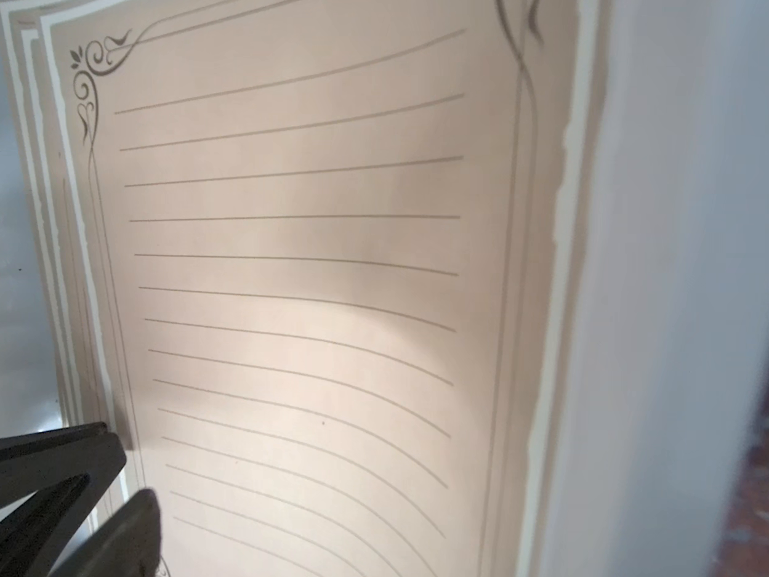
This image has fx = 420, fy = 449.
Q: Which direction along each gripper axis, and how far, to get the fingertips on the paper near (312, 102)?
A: left by 0.8cm, up by 7.5cm, forward by 5.8cm
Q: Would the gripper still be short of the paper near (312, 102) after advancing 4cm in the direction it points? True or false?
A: true
